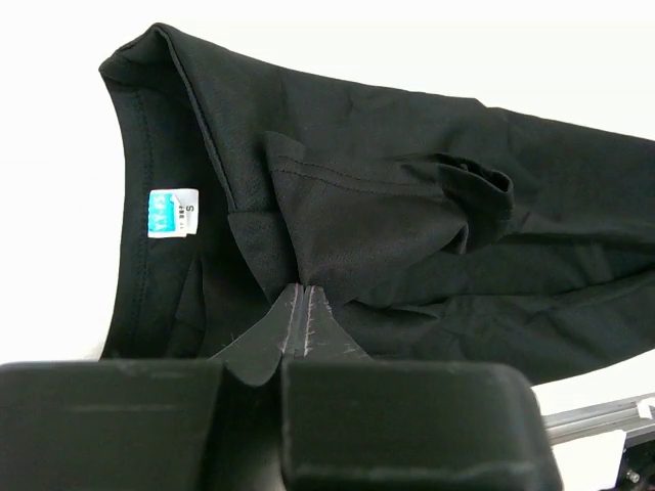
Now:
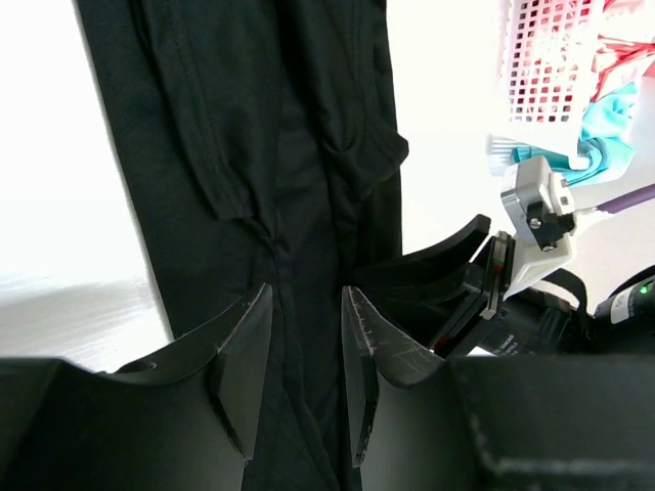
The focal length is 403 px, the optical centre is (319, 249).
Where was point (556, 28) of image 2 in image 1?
out of view
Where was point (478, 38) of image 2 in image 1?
out of view
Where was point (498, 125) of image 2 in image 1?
out of view
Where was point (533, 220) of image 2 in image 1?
moved
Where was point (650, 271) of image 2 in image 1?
out of view
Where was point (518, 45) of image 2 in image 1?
out of view
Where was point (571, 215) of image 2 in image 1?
moved
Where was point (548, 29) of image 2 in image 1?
out of view
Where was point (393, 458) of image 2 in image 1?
on the gripper
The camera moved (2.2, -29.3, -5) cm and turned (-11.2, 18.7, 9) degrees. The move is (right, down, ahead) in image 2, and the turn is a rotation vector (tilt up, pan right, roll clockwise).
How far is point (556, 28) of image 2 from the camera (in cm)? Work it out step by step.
Same point in image 1: out of view, so can't triangulate
Depth by eye ≈ 42.7 cm
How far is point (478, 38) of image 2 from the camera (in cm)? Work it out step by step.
Same point in image 1: out of view, so can't triangulate
Depth by eye ≈ 43.1 cm
